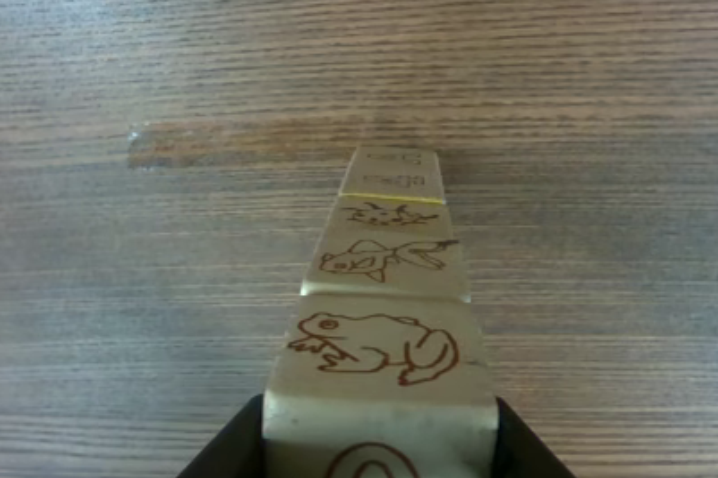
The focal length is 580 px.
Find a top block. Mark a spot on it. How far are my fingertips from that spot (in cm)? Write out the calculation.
Where the fingertips would meet: pixel (378, 422), depth ~ 9.5 cm
Top block: pixel (391, 172), depth ~ 18.0 cm
Forward = object depth - fingertip depth = 18.0 - 9.5 = 8.5 cm
Right of the fingertips ~ 0.4 cm
Down from the fingertips ~ -4.6 cm
Straight-line distance = sqrt(forward**2 + right**2 + down**2) = sqrt(8.5**2 + 0.4**2 + (-4.6)**2) = 9.7 cm
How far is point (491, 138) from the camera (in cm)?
21.2
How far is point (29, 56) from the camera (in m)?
0.212
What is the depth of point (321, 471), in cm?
7.6
